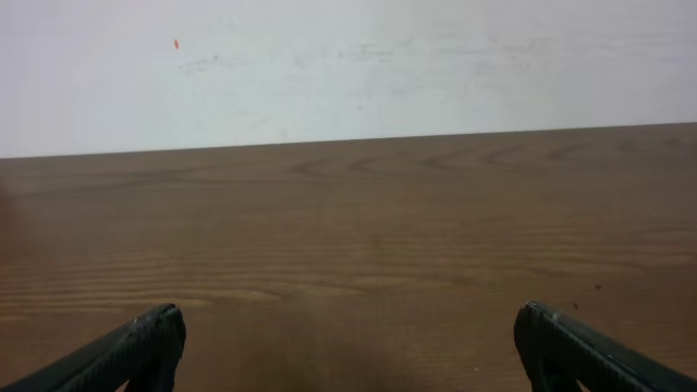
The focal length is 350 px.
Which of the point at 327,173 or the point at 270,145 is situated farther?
the point at 270,145

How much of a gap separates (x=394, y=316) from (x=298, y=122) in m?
0.39

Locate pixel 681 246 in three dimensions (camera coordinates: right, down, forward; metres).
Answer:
(0.343, 0.052, 0.365)

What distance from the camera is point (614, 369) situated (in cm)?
6.2

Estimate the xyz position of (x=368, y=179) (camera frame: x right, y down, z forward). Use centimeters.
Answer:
(2.3, -2.5, 49.7)

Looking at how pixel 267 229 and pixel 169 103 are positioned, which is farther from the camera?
pixel 169 103

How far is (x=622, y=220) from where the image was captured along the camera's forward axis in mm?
406

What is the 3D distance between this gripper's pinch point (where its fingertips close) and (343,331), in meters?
0.20

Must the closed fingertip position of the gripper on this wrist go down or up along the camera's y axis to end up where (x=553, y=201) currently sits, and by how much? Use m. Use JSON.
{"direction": "up", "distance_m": 0.027}

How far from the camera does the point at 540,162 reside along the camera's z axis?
53.3 centimetres

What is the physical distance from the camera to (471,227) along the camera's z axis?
0.40 m

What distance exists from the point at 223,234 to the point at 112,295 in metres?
0.12

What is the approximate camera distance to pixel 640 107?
2.082ft

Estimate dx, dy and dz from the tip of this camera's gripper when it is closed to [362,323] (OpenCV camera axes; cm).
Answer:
(0.9, 7.1, 19.7)

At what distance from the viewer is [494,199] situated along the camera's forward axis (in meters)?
0.45

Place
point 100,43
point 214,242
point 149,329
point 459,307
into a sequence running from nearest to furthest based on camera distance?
point 149,329 → point 459,307 → point 214,242 → point 100,43

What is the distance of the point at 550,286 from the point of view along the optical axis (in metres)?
0.32

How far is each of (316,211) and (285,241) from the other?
6.4 cm

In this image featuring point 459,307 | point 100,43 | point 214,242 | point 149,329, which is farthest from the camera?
point 100,43

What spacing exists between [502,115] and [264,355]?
21.67 inches

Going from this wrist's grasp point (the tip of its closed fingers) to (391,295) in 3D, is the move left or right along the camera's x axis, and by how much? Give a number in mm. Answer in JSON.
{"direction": "right", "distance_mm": 36}

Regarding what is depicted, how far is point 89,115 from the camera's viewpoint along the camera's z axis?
0.56 m

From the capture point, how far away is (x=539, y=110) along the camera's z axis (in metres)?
0.62

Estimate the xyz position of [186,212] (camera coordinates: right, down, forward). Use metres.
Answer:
(-0.204, 0.020, 0.435)

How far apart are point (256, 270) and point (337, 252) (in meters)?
0.08

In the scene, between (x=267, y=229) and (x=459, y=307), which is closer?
(x=459, y=307)

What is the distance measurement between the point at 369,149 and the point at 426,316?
0.34 meters
